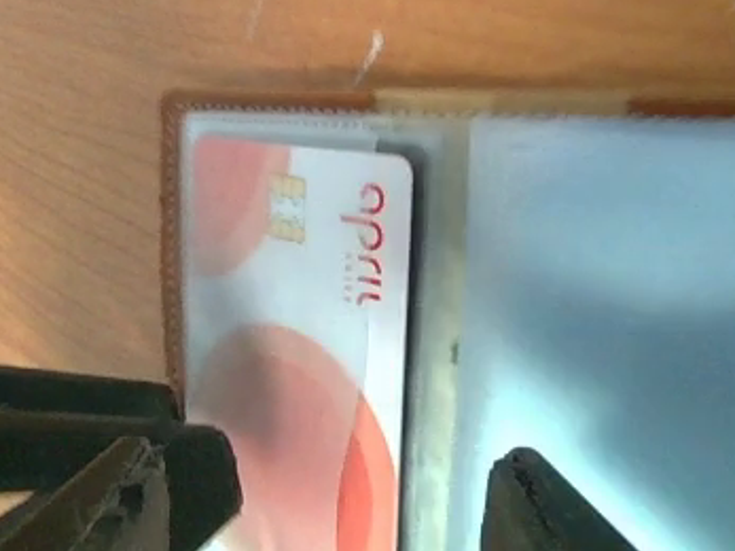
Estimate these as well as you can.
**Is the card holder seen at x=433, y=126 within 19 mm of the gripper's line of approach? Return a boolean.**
False

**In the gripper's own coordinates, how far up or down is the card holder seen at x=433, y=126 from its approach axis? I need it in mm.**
Up: 25 mm.

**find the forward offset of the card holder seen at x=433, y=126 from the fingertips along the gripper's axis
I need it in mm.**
~44 mm.

